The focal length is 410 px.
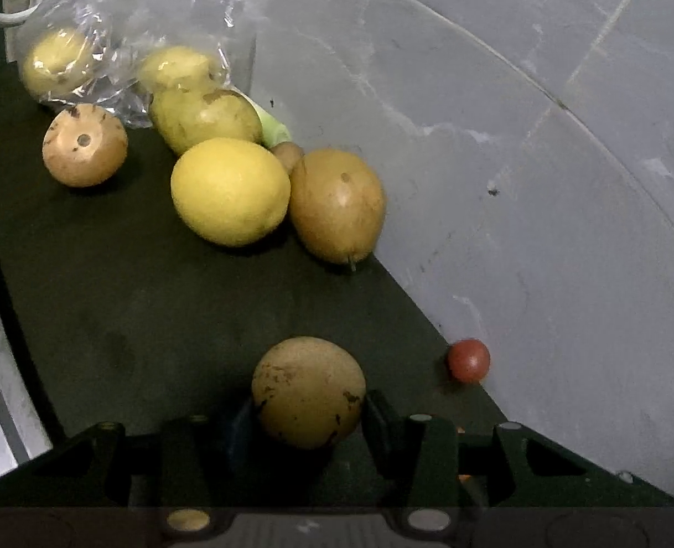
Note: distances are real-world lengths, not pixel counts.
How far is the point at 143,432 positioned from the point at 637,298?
0.727 ft

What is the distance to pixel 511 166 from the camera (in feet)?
0.569

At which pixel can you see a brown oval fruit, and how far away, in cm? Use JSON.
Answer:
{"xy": [337, 205], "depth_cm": 20.2}

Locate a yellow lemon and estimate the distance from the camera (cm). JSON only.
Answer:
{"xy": [229, 191], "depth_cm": 18.4}

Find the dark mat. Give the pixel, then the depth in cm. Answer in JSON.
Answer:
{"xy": [112, 317], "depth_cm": 17.1}

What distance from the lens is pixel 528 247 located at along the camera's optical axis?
0.597 feet

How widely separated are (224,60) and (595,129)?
22.7cm

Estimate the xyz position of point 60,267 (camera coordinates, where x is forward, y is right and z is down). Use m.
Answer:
(0.173, -0.140, -0.006)

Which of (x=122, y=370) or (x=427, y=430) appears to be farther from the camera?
(x=122, y=370)

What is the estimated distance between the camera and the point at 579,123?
14.2 centimetres

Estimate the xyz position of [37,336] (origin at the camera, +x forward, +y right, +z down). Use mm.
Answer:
(150, -137, 27)

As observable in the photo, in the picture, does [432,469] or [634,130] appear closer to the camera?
[432,469]

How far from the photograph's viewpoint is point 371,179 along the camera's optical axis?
21.0cm

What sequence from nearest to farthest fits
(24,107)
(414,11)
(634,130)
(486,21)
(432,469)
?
(432,469), (634,130), (486,21), (414,11), (24,107)

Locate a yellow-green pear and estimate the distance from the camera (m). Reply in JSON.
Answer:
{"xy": [205, 119], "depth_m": 0.208}

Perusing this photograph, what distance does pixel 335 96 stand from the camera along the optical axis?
0.232 metres

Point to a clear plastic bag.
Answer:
(129, 29)

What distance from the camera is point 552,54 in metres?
0.137

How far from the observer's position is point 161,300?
18.5 centimetres

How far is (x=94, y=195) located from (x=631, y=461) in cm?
34.0

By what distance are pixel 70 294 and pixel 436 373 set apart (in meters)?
0.197

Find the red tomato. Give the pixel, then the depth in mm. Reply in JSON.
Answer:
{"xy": [469, 360], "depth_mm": 210}

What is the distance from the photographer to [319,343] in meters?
0.156
